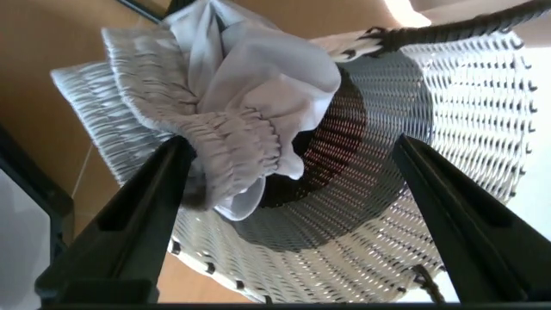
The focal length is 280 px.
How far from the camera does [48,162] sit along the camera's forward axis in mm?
522

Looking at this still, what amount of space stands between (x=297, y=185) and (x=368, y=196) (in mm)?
165

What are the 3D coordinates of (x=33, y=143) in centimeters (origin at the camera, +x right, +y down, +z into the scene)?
(-44.5, -2.5, 50.5)

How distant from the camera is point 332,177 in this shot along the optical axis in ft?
2.138

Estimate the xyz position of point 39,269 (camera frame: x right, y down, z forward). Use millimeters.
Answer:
(-327, 156, 382)

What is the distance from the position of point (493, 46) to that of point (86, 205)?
0.745m

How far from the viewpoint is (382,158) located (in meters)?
0.590

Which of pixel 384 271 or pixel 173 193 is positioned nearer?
pixel 173 193

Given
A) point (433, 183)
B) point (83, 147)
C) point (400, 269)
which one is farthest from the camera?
point (83, 147)

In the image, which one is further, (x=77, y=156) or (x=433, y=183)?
(x=77, y=156)

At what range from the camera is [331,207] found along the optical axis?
57.7 cm

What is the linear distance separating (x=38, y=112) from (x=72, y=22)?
0.560 feet

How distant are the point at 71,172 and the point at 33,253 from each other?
0.705 ft

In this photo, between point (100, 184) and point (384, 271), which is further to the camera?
point (100, 184)

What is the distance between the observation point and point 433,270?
0.383m

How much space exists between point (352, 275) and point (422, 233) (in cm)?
13.8

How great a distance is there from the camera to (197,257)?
9.56 inches

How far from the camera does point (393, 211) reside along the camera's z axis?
50.8 centimetres

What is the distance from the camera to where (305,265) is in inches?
16.45

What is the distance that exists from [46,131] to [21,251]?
0.241 m

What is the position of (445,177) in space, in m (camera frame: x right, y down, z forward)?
(0.087, 0.011, 0.141)

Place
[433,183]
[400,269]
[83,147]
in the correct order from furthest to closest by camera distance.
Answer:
[83,147], [400,269], [433,183]

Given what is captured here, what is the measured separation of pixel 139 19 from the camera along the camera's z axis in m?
0.513
